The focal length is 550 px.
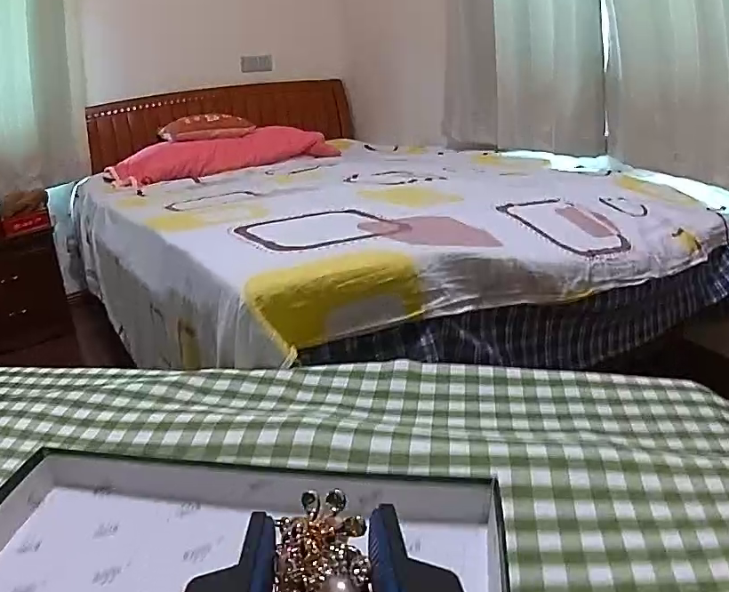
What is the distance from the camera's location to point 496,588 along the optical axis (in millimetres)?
242

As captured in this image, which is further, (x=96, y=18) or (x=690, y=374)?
(x=96, y=18)

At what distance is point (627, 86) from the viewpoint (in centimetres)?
146.5

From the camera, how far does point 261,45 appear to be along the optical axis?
261.1 cm

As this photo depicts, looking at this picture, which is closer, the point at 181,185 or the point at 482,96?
the point at 181,185

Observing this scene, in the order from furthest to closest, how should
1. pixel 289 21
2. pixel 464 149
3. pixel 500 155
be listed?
1. pixel 289 21
2. pixel 464 149
3. pixel 500 155

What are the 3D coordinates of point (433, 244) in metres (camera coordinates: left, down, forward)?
(-0.091, -0.069, 0.723)

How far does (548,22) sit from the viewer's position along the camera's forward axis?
5.319 feet

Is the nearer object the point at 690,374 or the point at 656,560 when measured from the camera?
the point at 656,560

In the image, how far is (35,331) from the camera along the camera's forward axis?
1937 mm

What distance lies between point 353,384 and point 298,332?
0.10m

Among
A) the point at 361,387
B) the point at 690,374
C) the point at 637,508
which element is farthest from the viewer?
the point at 690,374

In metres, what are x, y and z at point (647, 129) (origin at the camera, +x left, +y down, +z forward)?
(-0.853, -0.536, 1.443)

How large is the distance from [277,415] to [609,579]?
284 mm

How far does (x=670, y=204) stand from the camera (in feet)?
4.01

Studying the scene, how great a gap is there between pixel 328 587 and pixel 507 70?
78.27 inches

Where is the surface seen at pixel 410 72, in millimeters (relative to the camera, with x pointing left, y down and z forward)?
(-228, -1068, 2433)

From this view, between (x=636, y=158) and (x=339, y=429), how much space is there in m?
1.52

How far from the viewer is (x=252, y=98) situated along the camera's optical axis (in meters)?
2.60

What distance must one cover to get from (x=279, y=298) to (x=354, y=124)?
2502 mm

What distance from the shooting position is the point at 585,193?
1.23 meters

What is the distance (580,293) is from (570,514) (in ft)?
1.92

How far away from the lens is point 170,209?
1215 mm
